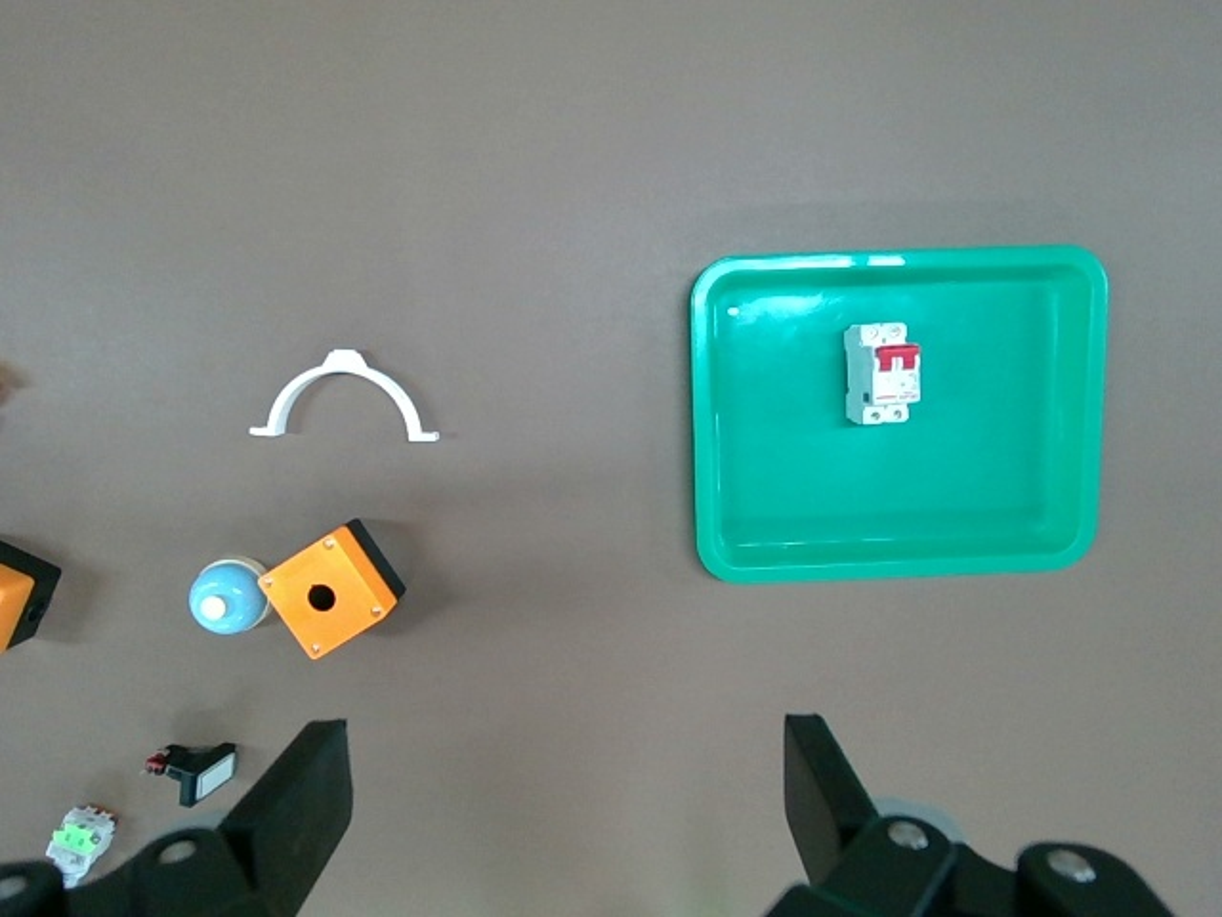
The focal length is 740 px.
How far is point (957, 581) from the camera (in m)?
0.639
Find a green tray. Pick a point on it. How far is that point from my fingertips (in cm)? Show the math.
Where the fingertips would meet: pixel (566, 730), depth ≈ 16.4 cm
Green tray: pixel (982, 486), depth ≈ 62.7 cm
Forward = object depth - fingertip depth = 62.7 - 16.4 = 46.3 cm
Right of the fingertips ≈ 32.3 cm
Down from the fingertips ≈ -3.9 cm
Total distance = √(forward² + right² + down²) = √(46.3² + 32.3² + (-3.9)²) = 56.6 cm
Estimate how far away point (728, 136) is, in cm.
58.7
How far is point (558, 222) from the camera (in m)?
0.595
